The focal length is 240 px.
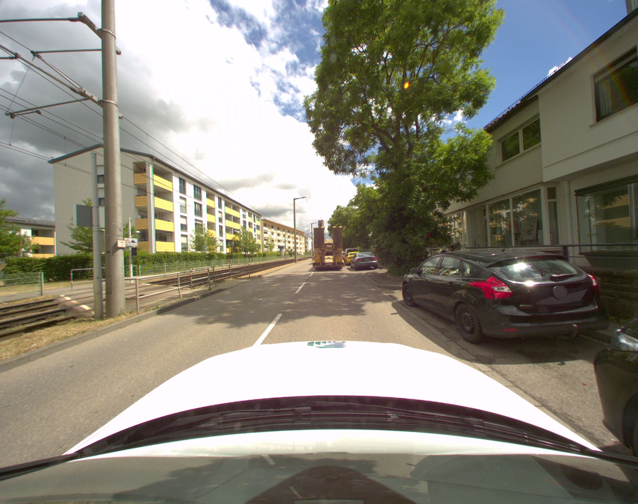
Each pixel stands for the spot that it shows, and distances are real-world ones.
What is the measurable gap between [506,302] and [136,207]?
36.5 metres

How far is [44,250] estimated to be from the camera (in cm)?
4095

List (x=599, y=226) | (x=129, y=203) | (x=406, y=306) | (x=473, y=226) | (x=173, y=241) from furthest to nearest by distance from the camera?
(x=173, y=241) → (x=129, y=203) → (x=473, y=226) → (x=599, y=226) → (x=406, y=306)

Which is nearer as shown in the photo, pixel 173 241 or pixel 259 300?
pixel 259 300

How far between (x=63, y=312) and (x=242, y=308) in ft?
19.5

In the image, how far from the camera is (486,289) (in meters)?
3.51

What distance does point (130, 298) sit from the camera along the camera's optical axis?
241 inches

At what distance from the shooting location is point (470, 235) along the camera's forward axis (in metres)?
14.1

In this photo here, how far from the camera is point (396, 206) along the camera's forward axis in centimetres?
1165

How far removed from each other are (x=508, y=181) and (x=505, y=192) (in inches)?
19.8

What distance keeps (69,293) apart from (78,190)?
2667 centimetres

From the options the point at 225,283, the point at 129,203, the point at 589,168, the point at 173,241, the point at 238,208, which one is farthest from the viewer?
the point at 238,208

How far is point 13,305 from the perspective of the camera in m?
9.12

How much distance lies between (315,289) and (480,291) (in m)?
6.76

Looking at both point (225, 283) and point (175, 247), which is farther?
point (175, 247)

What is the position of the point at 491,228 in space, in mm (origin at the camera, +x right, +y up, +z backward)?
(8254, 1057, -11696)

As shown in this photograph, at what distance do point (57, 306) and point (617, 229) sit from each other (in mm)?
19460

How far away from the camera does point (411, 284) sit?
20.2 ft

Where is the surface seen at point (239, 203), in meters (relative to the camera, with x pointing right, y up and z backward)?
(-19.46, 10.78, -55.35)

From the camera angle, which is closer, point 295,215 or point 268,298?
point 268,298

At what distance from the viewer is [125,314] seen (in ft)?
19.1

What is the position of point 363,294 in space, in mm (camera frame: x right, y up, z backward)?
(1405, -1499, -8271)

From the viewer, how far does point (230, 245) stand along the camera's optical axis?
52155 mm
